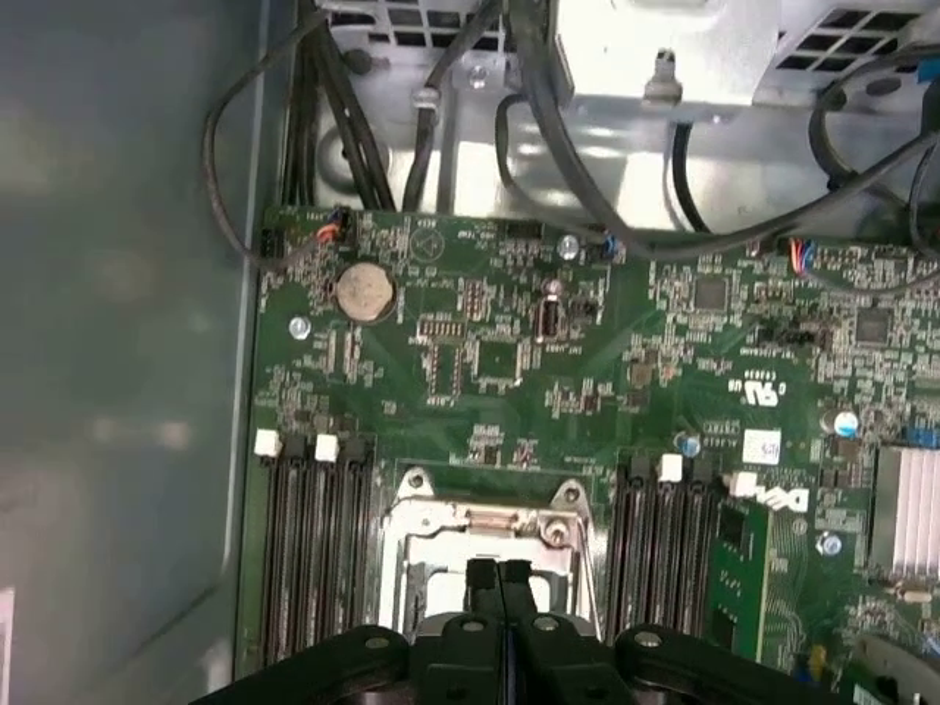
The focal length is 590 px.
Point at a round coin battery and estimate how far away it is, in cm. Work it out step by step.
Pixel: (364, 291)
Edges: (344, 270), (385, 312)
Span in pixels = sqrt((385 - 344)**2 + (312 - 270)**2) = 59 px
Physical span ~ 2.1 cm
Depth = focal length * physical span / span in pixels = 590 * 2.1 / 59 = 21.0 cm
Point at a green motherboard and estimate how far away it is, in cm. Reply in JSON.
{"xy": [500, 354], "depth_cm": 20.9}
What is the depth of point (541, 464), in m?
0.21
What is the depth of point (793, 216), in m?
0.19
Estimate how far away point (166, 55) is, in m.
0.15
